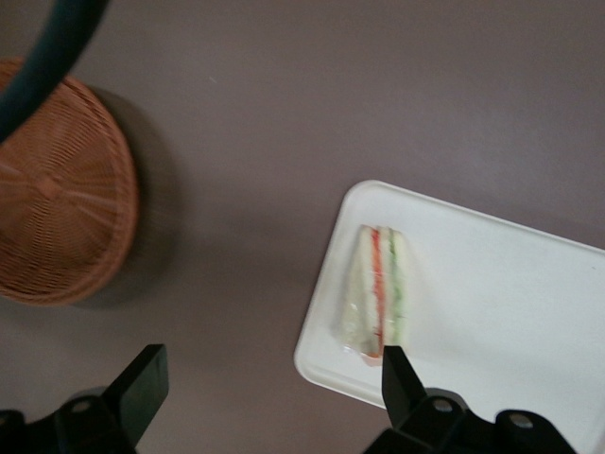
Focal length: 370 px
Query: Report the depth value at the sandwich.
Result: Approx. 17.3 in
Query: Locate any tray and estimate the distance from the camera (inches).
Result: (492, 312), 16.6 in
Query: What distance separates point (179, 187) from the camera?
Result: Approx. 18.1 in
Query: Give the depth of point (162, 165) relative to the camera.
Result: Approx. 18.1 in
